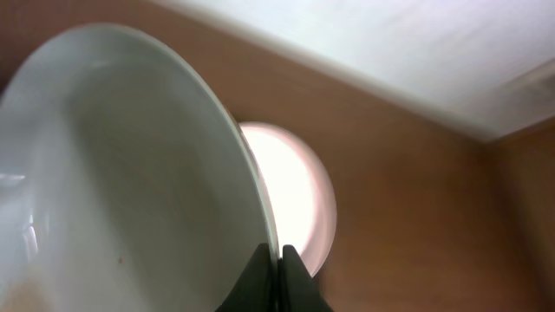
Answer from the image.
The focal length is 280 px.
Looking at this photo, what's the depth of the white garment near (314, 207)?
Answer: This image doesn't seem to have a white garment in it.
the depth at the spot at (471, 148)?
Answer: 76.2 centimeters.
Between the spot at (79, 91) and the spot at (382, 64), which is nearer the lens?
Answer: The spot at (79, 91).
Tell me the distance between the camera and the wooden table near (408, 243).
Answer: 47.2 centimeters.
